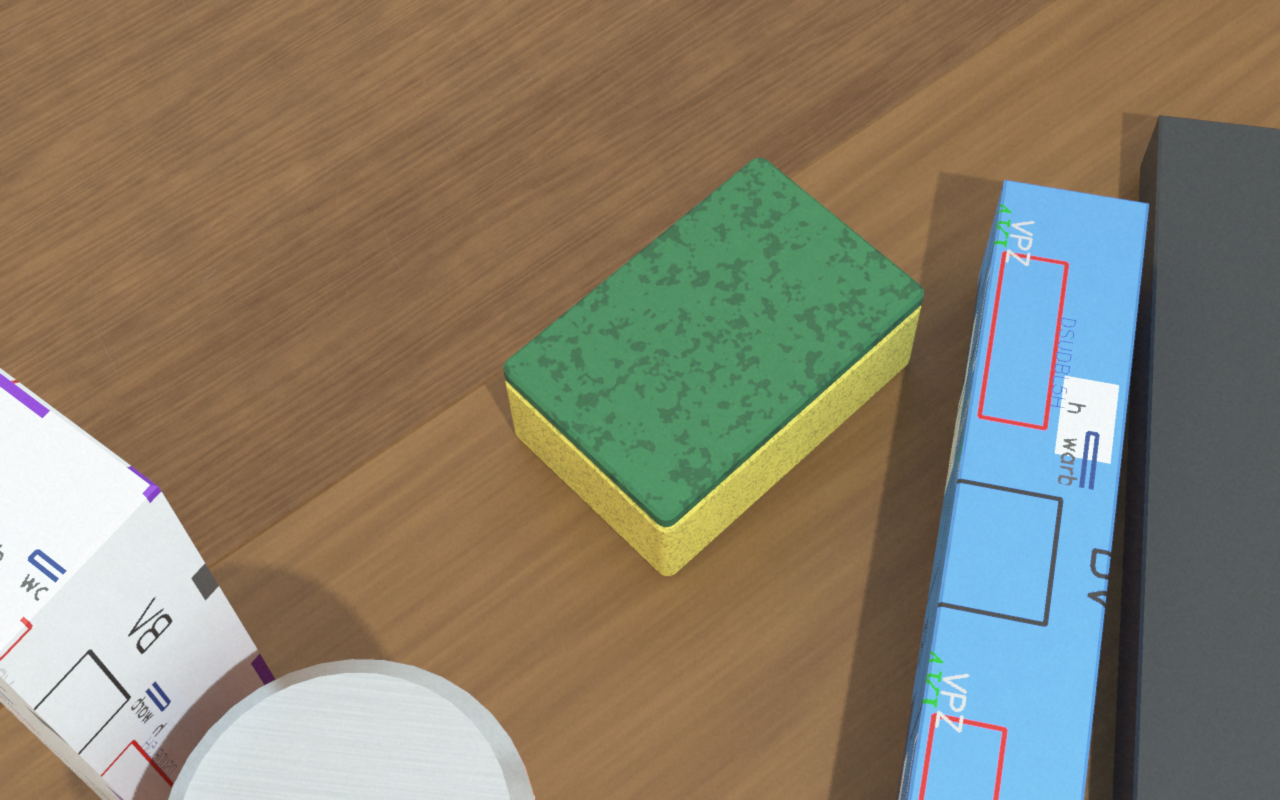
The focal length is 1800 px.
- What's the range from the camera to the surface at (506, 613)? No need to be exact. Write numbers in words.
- Eighteen inches
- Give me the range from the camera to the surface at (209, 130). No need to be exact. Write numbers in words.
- Sixty inches
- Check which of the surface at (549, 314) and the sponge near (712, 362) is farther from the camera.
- The surface at (549, 314)
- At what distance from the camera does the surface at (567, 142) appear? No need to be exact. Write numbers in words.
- Sixty inches
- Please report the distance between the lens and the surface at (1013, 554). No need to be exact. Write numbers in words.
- Sixteen inches
